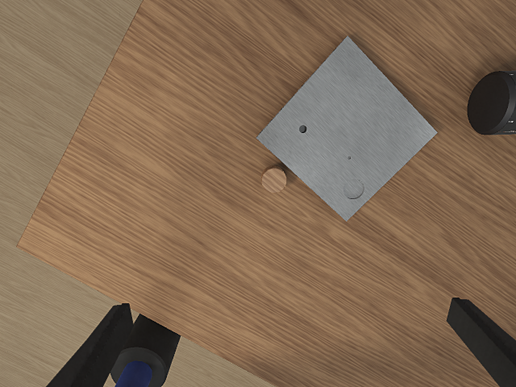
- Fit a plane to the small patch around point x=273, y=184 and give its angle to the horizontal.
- ~0°
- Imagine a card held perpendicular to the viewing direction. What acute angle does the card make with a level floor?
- ~14°
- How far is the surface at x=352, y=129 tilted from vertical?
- ~90°
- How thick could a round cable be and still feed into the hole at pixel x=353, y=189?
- ~2.8 cm
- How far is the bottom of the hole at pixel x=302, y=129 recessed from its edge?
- ~1.6 cm
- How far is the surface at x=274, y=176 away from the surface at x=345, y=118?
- ~11.6 cm
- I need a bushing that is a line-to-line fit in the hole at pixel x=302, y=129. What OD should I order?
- ~1.0 cm
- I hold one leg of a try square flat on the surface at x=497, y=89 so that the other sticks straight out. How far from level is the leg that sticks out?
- ~0°
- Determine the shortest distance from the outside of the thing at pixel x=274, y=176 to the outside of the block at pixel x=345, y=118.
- ~0.8 cm
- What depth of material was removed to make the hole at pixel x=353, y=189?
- ~0.5 cm
